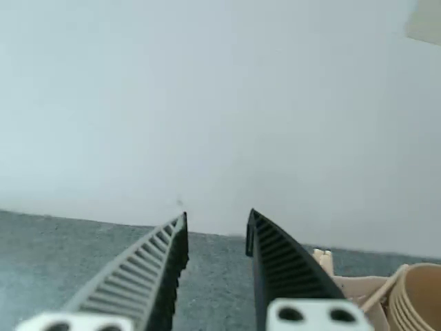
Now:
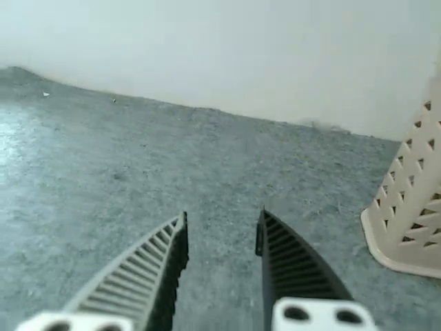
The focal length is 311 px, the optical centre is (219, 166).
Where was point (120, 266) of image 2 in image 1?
on the gripper
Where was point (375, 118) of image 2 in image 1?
[282, 222]
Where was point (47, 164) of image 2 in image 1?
out of view
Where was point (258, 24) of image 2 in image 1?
[175, 163]
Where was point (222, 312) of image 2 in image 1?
out of view
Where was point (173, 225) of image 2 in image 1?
on the gripper
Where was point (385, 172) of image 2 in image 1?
hidden
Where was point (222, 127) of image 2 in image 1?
hidden
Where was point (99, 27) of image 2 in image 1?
[28, 165]
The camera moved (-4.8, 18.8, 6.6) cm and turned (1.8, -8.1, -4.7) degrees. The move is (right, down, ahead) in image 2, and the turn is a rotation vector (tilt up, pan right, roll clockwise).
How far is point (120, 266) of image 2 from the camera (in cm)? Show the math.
Match in image 1: it moves with the camera, so can't triangulate
Estimated depth ~ 9.4 cm
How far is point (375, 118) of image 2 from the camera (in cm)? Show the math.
Match in image 1: (282, 222)
Lens distortion: small
Without the rotation = (282, 222) rotated by (-1.8, 8.1, 4.7) degrees = (324, 242)
Shift in y = 242 - 118 = 124 px
Pixels from centre = 242 - 166 = 76 px
Depth = (focal length * move down - pixels from centre * move ahead) / shift = (311 * 18.8 - 76 * 6.6) / 124 = (5846.8 - 501.6) / 124 = 5345.2 / 124 = 43.1 cm
